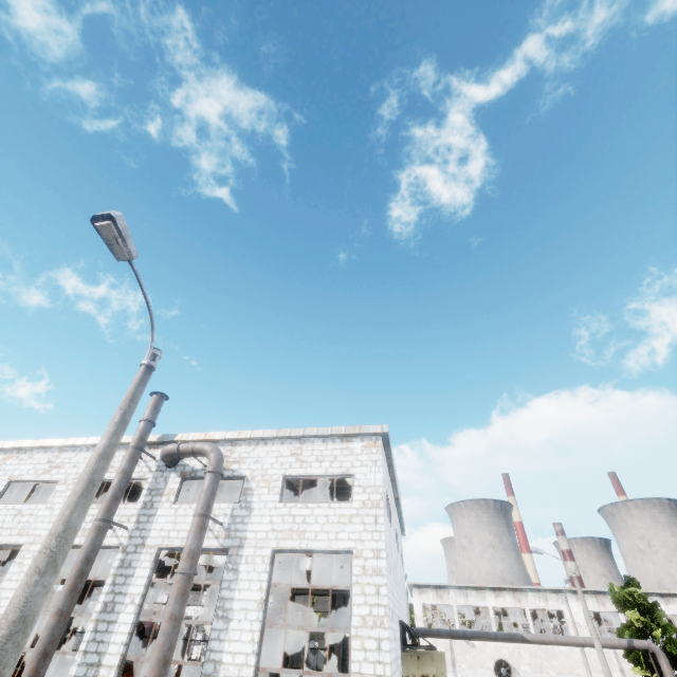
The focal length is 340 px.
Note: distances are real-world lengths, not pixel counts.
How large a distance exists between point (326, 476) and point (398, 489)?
845 centimetres

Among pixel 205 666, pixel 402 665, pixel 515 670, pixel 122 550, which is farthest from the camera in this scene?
pixel 515 670

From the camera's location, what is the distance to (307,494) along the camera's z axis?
18906 millimetres

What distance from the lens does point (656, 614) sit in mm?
26188

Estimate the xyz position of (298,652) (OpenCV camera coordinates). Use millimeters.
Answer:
(-6863, 54262, 58562)

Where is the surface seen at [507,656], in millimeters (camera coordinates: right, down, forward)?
(18738, 35303, 37594)

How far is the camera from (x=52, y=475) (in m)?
15.6

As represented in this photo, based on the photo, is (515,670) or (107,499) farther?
(515,670)

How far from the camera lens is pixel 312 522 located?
12.3m

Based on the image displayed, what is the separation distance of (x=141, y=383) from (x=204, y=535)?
815cm

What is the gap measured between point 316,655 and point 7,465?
200 ft

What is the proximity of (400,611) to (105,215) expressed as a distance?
2009 cm

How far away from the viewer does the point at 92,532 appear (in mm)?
12234

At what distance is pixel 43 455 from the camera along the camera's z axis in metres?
16.5

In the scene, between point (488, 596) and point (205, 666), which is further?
point (488, 596)

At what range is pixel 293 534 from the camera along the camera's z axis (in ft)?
39.8

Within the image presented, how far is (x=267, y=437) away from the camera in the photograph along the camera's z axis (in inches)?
575

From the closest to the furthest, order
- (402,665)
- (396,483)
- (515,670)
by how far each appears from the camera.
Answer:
(402,665), (396,483), (515,670)

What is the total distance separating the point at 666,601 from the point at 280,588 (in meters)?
44.4

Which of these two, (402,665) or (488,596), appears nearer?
(402,665)

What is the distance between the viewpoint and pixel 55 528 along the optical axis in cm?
470

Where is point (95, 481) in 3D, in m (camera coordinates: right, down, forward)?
(-3.73, 2.20, 5.21)

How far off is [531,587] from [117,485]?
48429mm
